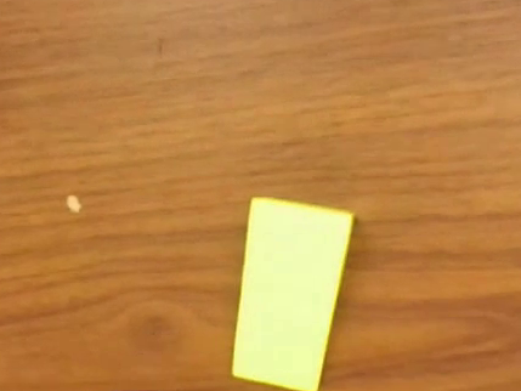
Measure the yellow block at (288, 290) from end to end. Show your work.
Actual span ≈ 6.3 cm
Opposite edges: (272, 384), (303, 204)
Span in pixels = √((303 - 272)² + (384 - 204)²) = 183 px
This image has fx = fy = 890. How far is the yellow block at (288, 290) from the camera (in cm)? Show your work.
Depth = focal length · actual span / span in pixels = 890 · 6.3 / 183 = 30.6 cm
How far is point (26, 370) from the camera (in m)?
0.33
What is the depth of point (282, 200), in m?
0.30
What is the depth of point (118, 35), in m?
0.31
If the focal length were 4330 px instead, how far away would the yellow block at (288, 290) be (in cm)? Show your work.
Depth = focal length · actual span / span in pixels = 4330 · 6.3 / 183 = 149.1 cm
